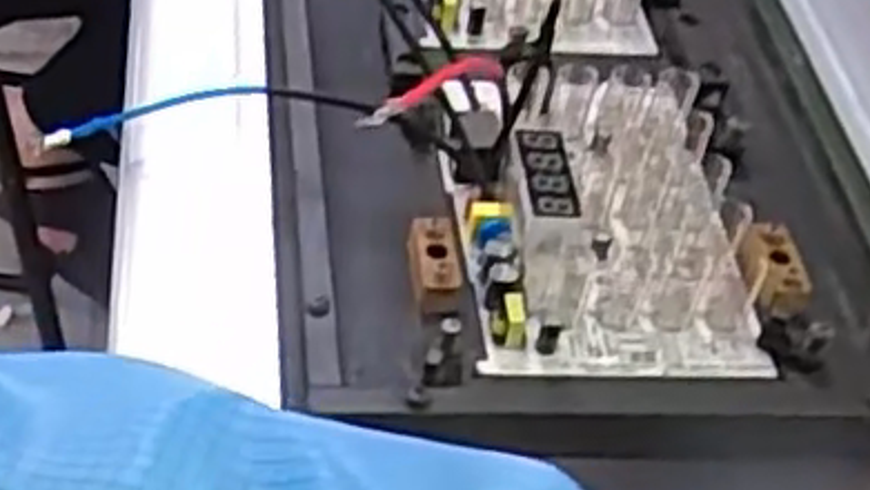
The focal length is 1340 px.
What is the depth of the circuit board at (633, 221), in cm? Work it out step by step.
Edges: (443, 165), (775, 375)
Real size ≈ 12.9 cm
Size in pixels = √((775 - 443)² + (375 - 165)²) = 393 px
Depth = focal length × real size / size in pixels = 1340 × 12.9 / 393 = 44.0 cm
